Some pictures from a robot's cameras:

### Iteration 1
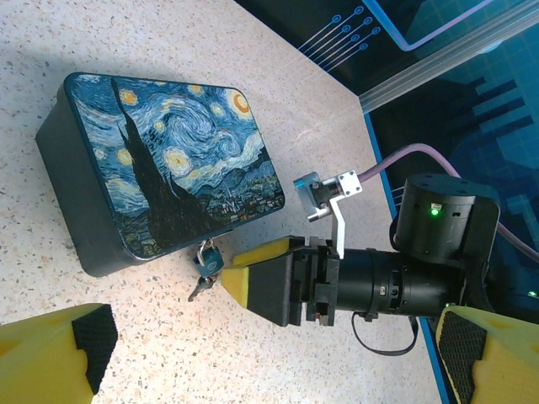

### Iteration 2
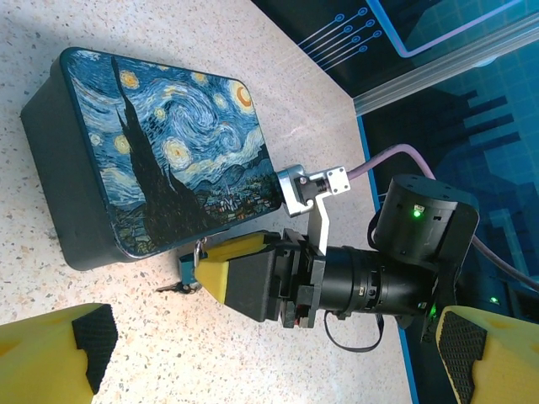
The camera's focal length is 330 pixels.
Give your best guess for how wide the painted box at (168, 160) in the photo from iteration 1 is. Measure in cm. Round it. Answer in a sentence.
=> The width of the painted box at (168, 160) in the photo from iteration 1 is 13 centimeters.
